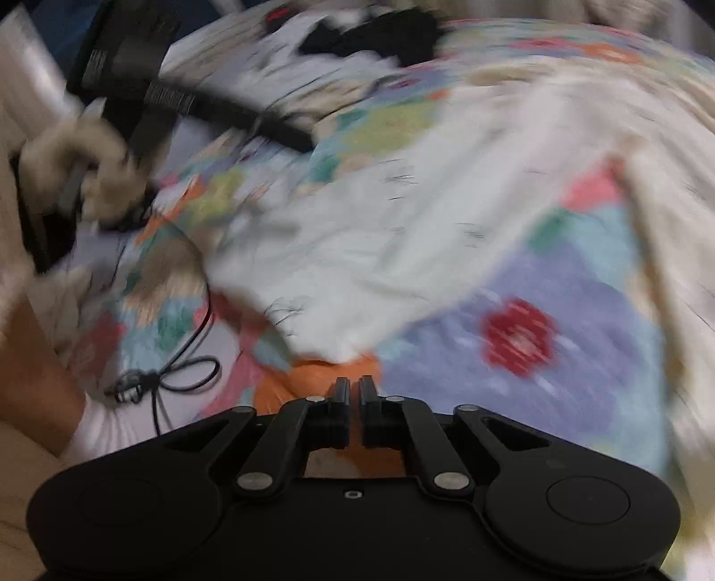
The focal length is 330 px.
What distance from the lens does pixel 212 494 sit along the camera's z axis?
0.165 feet

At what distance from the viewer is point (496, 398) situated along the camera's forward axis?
0.168m

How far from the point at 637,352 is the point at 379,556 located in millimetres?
194

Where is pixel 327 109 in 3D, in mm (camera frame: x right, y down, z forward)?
(-40, -335, 480)

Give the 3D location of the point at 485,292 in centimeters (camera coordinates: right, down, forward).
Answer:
(9.0, -1.3, 21.1)

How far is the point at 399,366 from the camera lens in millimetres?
200

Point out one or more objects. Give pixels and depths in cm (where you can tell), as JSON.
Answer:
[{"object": "cover", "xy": [581, 285], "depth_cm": 18.3}, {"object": "black cable", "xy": [178, 375]}]

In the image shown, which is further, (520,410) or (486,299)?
(486,299)

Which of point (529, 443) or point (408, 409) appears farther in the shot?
point (408, 409)

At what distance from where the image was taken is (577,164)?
0.767ft

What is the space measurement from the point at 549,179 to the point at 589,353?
0.543ft

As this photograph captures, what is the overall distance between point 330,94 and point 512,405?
53.5cm

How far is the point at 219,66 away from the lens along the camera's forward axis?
0.893 meters

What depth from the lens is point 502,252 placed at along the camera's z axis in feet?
0.731

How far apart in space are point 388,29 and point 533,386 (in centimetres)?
81.8

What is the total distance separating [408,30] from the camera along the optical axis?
0.573 m

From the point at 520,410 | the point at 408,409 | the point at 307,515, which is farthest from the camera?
the point at 520,410

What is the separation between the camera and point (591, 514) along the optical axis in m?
0.038
